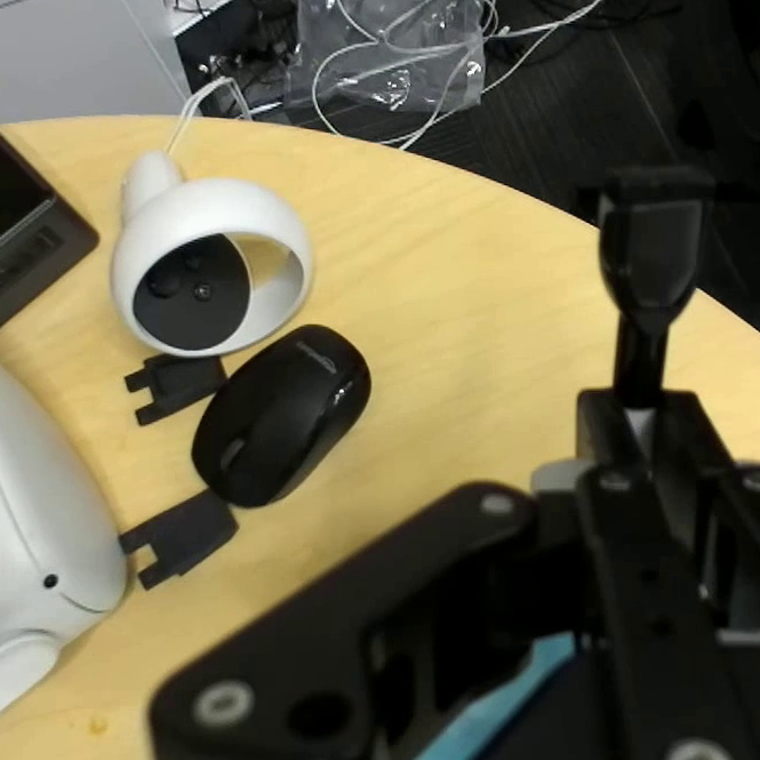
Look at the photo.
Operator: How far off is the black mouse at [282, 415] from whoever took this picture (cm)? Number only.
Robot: 38.7
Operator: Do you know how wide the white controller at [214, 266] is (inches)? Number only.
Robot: 3.6
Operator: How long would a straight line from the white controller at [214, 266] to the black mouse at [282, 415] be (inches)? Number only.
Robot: 3.6
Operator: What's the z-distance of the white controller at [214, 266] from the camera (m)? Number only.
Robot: 0.422
